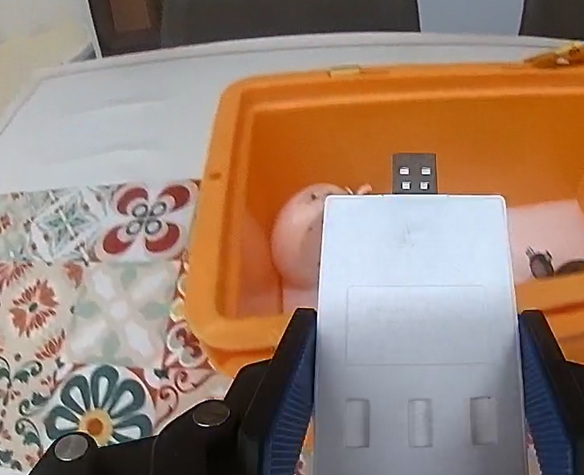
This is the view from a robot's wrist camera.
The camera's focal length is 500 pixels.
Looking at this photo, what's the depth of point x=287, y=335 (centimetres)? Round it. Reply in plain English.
Roughly 11 cm from the viewpoint.
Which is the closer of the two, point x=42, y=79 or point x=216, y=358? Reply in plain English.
It's point x=216, y=358.
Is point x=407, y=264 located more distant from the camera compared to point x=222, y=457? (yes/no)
yes
